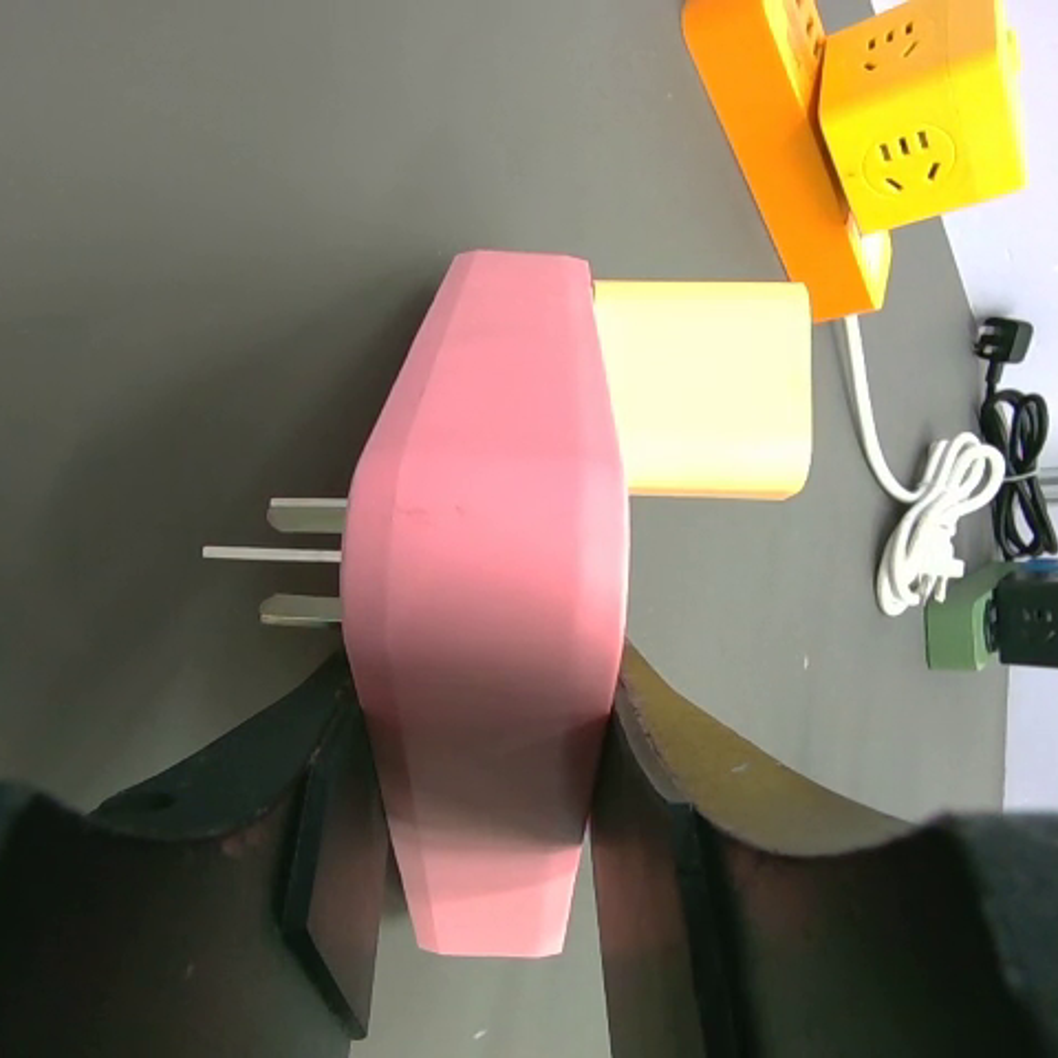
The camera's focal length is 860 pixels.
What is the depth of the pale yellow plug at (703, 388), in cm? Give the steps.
Actual span ≈ 4.3 cm
Endpoints: (703, 283), (703, 497)
Span in pixels = 497 - 283 = 214 px
Distance from the camera = focal length * actual span / span in pixels = 860 * 4.3 / 214 = 17.3 cm
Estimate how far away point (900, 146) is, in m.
0.310
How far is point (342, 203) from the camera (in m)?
0.185
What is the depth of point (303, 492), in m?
0.175
